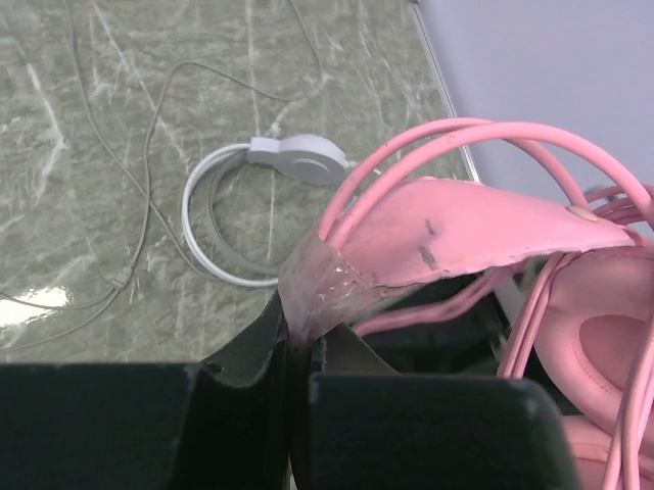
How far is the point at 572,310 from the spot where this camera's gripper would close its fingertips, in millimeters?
107

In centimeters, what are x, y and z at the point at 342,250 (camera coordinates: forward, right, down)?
(11.2, 0.5, 0.1)

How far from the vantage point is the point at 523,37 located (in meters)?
0.685

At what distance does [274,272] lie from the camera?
52.7 centimetres

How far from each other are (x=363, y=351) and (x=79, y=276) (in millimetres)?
429

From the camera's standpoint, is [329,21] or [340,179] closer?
[340,179]

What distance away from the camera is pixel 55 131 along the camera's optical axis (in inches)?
17.25

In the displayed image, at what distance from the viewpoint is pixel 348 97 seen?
65.3 centimetres

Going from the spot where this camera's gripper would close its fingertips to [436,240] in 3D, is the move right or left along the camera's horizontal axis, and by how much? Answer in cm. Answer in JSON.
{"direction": "right", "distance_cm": 3.6}

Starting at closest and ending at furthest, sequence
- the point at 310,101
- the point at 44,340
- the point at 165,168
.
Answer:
1. the point at 44,340
2. the point at 165,168
3. the point at 310,101

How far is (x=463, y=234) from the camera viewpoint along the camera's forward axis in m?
0.109

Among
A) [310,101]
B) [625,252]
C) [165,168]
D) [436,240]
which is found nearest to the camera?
[436,240]

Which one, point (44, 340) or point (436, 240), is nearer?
point (436, 240)

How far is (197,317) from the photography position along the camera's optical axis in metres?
0.472

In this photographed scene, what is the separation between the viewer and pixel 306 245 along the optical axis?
0.119 meters

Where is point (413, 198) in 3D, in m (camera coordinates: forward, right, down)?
(0.120, 0.026, -0.015)

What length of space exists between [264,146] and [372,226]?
1.339ft

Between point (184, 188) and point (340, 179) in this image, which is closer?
point (184, 188)

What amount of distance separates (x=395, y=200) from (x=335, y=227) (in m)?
0.020

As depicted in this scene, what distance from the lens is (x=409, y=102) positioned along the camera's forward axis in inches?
28.33

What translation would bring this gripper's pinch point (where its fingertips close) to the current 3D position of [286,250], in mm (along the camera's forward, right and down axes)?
(395, -47, -14)

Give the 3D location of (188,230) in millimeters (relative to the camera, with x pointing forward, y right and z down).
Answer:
(449, -154, -20)

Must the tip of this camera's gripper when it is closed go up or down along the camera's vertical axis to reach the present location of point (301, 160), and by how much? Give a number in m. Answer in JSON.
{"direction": "up", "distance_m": 0.127}

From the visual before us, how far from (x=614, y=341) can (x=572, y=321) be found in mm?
15

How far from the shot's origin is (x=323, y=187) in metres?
0.594

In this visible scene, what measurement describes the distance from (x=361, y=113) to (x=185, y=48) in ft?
0.924

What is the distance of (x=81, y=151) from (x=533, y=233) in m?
0.484
